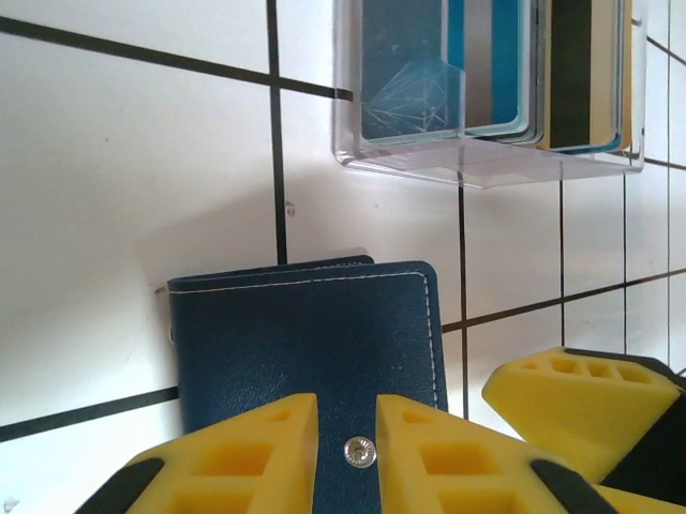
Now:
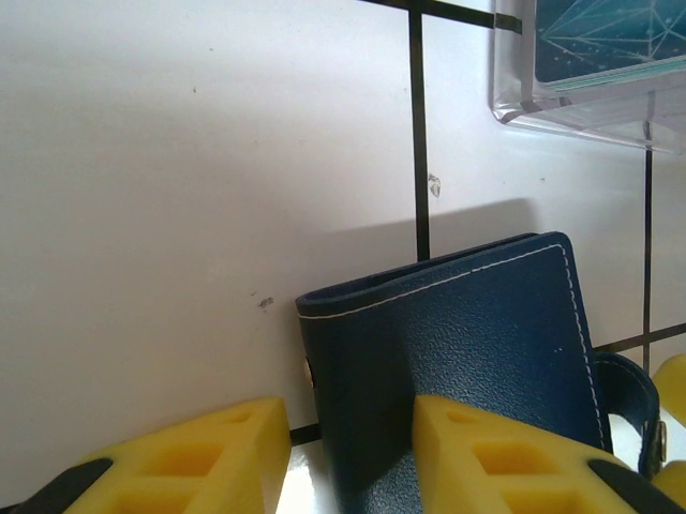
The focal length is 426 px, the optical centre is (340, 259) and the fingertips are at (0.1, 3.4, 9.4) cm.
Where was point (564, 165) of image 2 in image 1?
[393, 196]
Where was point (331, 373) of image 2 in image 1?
[191, 339]
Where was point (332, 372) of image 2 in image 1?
[194, 339]
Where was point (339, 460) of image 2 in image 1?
[190, 418]
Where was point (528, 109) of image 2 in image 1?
[358, 157]
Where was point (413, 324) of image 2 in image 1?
[271, 312]
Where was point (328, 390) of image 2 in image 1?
[189, 353]
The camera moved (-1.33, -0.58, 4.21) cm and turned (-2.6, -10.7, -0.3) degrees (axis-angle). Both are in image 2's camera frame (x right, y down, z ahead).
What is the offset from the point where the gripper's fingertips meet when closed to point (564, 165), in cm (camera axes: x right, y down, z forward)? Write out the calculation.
Same point in image 1: (393, 196)
Lens distortion: small
With the camera's turn undone = (393, 196) rotated by (2.6, 10.7, 0.3) degrees = (478, 173)
Shift in x = 478 - 564 = -86 px
Pixels from centre = 478 - 340 = 138 px
Depth = (focal length * move right - pixels from centre * move ahead) / shift = (426 * (-1.33) - 138 * 4.21) / (-86) = (-566.58 - 580.98) / (-86) = -1147.56 / (-86) = 13.3 cm
Right of the camera = (x - centre x) * depth / focal length = (564 - 340) * 13.3 / 426 = 7.0 cm
Down from the camera = (y - centre y) * depth / focal length = (165 - 259) * 13.3 / 426 = -2.9 cm
Offset = (right, down, depth) - fingertips = (7.0, -2.9, 13.3) - (0.1, 3.4, 9.4) = (6.9, -6.3, 3.9) cm
Between the fingers? no
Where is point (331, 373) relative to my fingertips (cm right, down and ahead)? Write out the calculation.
Same point in image 1: (191, 339)
Lens distortion: small
With the camera's turn undone = (191, 339) rotated by (2.6, 10.7, 0.3) degrees = (276, 315)
Shift in y = 315 - 373 = -58 px
Pixels from centre = 315 - 259 = 56 px
Depth = (focal length * move down - pixels from centre * move ahead) / shift = (426 * (-0.58) - 56 * 4.21) / (-58) = (-247.08 - 235.76) / (-58) = -482.84 / (-58) = 8.3 cm
Right of the camera = (x - centre x) * depth / focal length = (331 - 340) * 8.3 / 426 = -0.2 cm
Down from the camera = (y - centre y) * depth / focal length = (373 - 259) * 8.3 / 426 = 2.2 cm
Offset = (right, down, depth) - fingertips = (-0.2, 2.2, 8.3) - (0.1, 3.4, 9.4) = (-0.3, -1.2, -1.1) cm
Between the fingers? maybe
